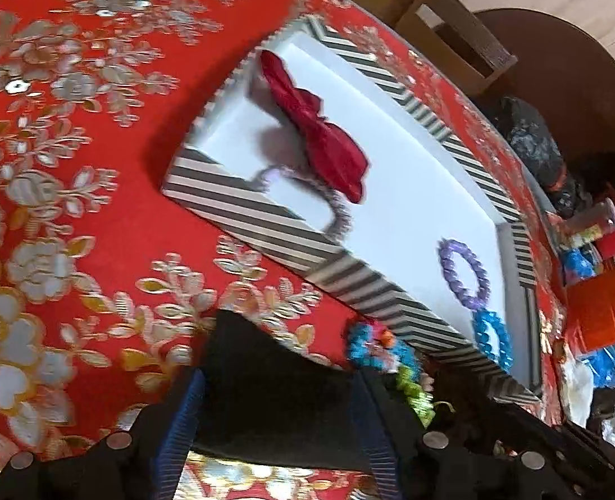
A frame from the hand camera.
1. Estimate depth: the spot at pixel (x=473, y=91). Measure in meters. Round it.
~0.94 m
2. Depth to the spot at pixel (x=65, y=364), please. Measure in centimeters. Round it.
~10 cm
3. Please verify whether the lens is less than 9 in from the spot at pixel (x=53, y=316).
yes
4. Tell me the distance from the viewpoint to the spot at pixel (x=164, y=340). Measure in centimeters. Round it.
~12 cm
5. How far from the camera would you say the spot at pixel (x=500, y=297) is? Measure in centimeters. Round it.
~32 cm
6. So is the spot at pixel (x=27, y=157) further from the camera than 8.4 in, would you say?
no
